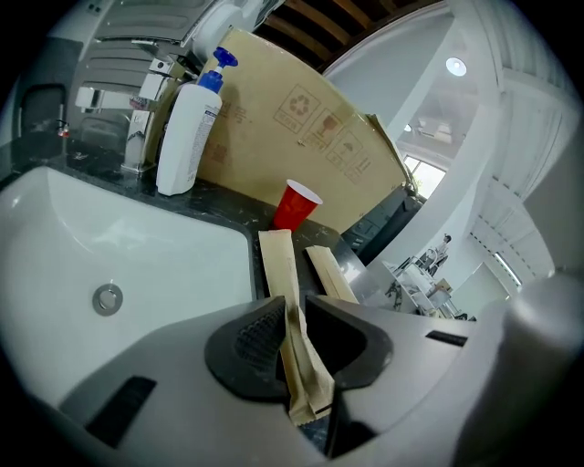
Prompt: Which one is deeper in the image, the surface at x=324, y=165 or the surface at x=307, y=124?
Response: the surface at x=324, y=165

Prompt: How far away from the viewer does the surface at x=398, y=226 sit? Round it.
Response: 118 cm

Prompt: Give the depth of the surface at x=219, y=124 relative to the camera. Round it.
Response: 18 cm

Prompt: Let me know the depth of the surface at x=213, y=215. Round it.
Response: 18 cm

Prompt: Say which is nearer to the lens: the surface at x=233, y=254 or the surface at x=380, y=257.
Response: the surface at x=233, y=254

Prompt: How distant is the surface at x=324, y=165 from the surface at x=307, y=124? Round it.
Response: 9 cm

